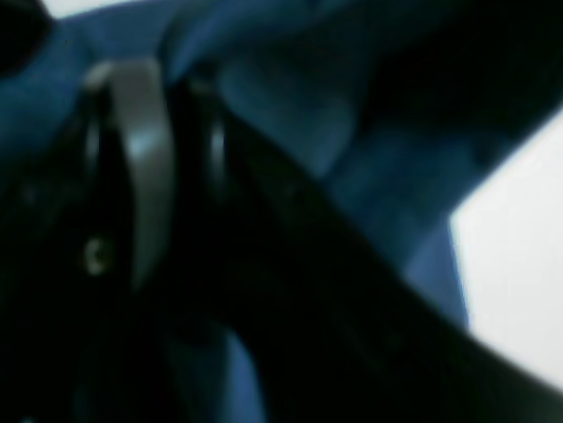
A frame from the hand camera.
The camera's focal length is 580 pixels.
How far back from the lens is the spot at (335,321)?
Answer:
about 64 mm
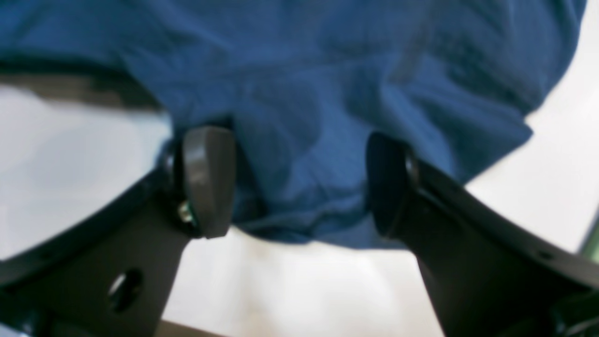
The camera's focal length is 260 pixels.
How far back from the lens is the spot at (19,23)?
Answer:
about 107 mm
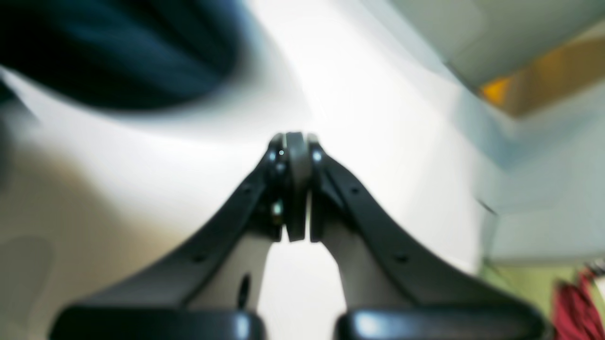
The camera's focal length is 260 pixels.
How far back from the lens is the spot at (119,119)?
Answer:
about 239 mm
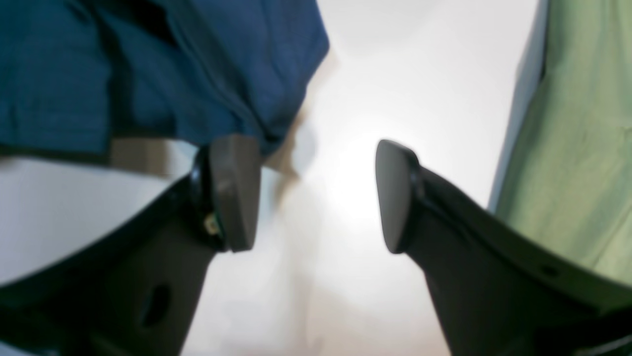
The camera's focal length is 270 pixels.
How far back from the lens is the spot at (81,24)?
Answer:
about 105 mm
